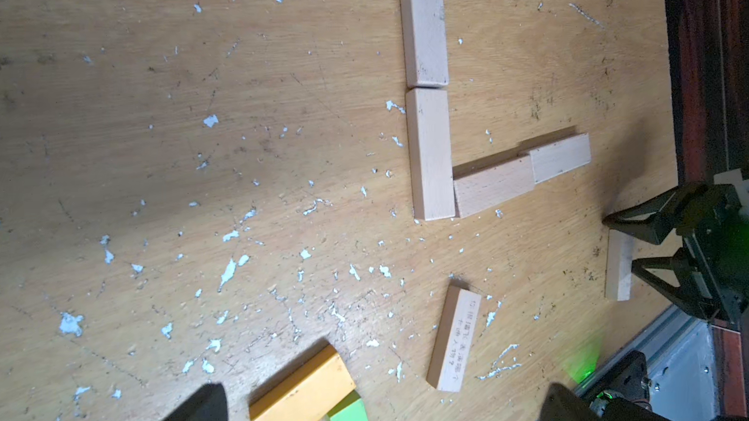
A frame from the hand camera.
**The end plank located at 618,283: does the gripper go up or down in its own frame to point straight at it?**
down

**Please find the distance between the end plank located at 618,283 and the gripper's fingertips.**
0.387 m

